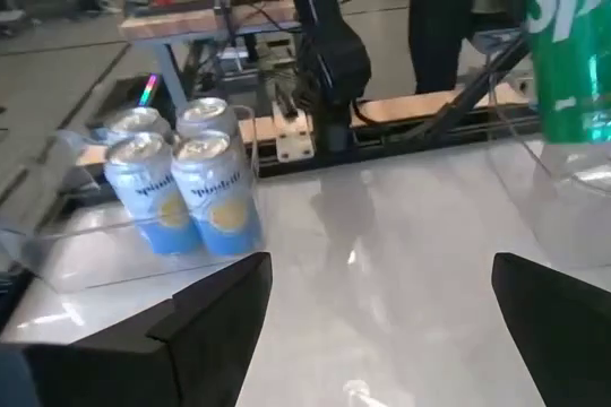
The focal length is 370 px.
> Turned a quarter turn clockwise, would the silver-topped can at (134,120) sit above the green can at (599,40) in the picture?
yes
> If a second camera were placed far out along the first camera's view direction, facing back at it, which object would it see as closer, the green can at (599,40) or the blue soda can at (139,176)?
the blue soda can
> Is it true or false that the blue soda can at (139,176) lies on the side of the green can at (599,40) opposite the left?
false
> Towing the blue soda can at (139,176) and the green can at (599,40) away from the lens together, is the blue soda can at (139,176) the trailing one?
no
